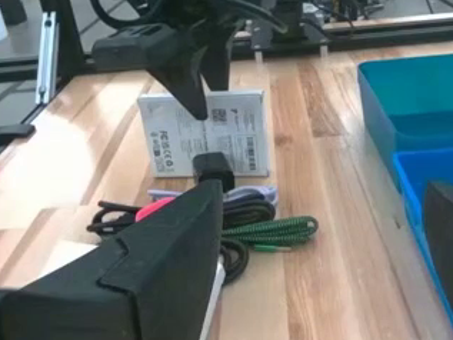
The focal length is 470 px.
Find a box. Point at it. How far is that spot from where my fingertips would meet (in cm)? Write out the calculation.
Where the fingertips would meet: pixel (327, 196), depth ~ 10.9 cm
Box: pixel (182, 136), depth ~ 44.6 cm
Forward = object depth - fingertip depth = 44.6 - 10.9 = 33.7 cm
Right of the fingertips ~ -10.6 cm
Down from the fingertips ~ -0.1 cm
Total distance = sqrt(forward**2 + right**2 + down**2) = sqrt(33.7**2 + (-10.6)**2 + (-0.1)**2) = 35.3 cm
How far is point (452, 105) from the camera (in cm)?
54.8
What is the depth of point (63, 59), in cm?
74.9
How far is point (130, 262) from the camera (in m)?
0.07
